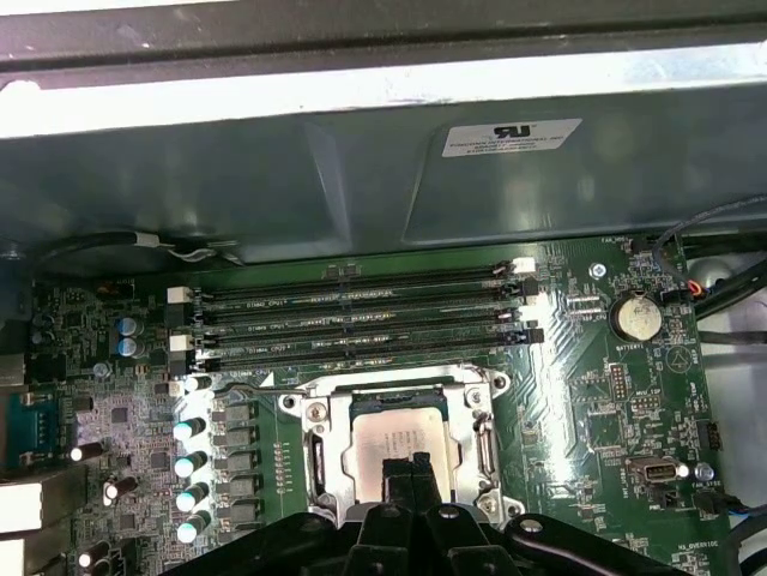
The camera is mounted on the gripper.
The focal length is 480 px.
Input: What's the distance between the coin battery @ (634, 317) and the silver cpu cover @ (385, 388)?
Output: I'd say 0.117 m.
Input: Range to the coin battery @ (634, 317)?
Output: About 0.213 m.
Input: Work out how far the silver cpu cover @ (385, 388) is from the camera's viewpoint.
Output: Maybe 0.209 m.
